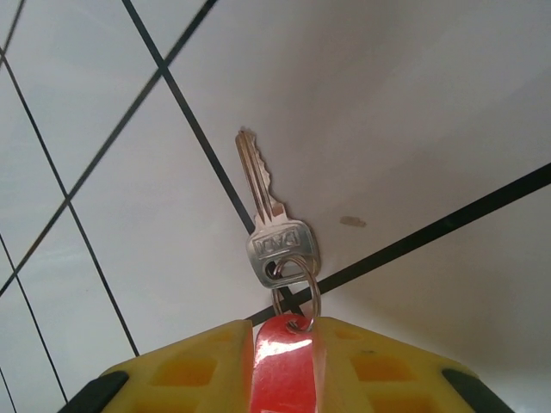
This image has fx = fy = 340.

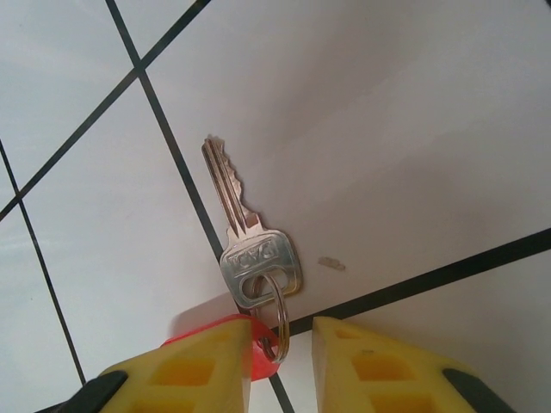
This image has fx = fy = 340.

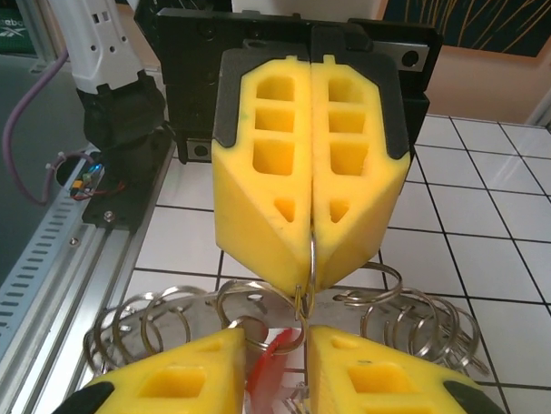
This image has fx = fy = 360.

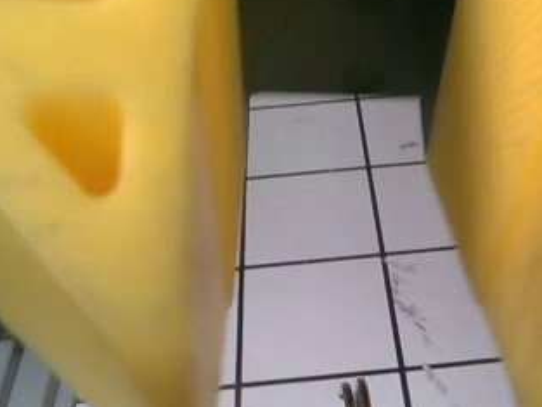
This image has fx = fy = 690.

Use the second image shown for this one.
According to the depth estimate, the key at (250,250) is 10 cm from the camera.
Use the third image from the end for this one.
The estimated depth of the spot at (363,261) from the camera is 9 cm.
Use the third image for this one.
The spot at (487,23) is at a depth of 65 cm.
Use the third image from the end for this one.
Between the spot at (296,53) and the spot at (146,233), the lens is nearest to the spot at (296,53).
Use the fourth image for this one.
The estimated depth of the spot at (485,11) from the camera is 7 cm.
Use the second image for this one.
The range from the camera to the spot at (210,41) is 10 cm.
